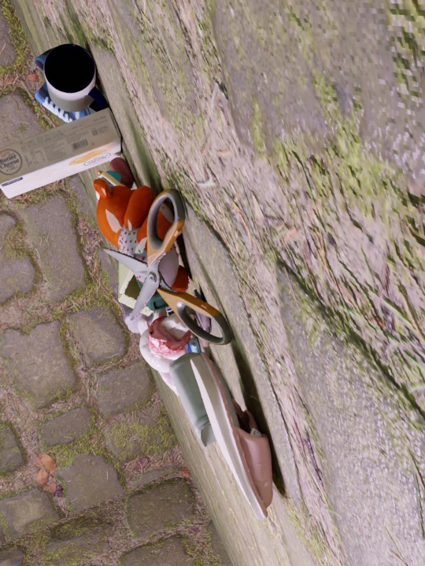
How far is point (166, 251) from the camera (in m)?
0.872
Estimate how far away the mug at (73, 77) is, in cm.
114.7
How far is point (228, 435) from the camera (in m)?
0.887
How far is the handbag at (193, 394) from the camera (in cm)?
111.6
